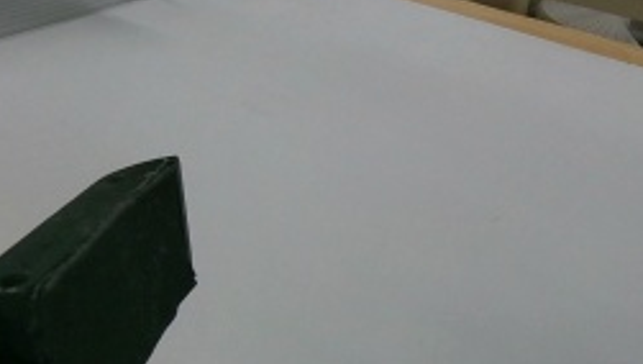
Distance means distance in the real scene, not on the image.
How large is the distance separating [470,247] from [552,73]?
18.7cm

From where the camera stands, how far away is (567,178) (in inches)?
10.49

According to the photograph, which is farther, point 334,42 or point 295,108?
point 334,42

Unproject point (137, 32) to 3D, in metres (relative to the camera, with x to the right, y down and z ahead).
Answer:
(-0.130, -0.107, 0.409)

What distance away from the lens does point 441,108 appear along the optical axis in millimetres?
321

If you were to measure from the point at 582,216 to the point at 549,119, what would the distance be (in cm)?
8.7

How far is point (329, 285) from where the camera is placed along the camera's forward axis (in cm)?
21.6

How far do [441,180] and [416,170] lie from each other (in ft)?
0.046

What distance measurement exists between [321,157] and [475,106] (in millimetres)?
105

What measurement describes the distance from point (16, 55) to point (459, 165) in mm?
291

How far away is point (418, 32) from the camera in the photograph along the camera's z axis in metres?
0.410

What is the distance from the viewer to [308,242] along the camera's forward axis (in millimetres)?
236

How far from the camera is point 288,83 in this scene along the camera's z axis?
346 mm

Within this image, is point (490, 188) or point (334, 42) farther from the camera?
point (334, 42)

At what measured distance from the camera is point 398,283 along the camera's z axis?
0.711 feet

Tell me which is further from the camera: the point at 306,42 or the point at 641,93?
the point at 306,42

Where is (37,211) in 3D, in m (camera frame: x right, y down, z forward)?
(-0.119, 0.012, 0.253)

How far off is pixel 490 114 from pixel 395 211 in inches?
4.22

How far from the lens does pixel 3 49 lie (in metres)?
0.383

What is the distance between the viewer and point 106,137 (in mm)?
300

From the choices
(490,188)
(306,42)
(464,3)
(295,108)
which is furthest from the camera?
(464,3)

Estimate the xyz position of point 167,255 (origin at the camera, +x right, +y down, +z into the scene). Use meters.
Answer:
(-0.022, 0.011, 0.087)

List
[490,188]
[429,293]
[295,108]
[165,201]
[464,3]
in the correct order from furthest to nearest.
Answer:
[464,3] → [295,108] → [490,188] → [429,293] → [165,201]
